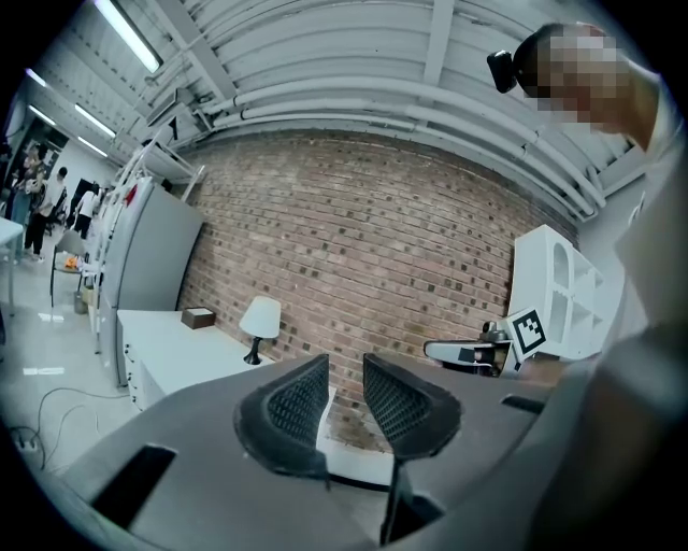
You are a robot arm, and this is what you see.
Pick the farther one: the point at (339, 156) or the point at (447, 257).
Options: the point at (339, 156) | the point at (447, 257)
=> the point at (339, 156)
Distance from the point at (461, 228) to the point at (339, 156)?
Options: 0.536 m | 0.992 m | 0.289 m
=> 0.992 m
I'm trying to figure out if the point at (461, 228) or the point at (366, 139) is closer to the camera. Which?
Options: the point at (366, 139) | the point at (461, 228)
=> the point at (461, 228)
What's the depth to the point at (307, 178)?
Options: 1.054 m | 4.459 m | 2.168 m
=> 1.054 m
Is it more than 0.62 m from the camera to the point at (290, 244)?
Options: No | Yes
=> Yes
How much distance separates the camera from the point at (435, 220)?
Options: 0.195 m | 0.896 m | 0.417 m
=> 0.896 m
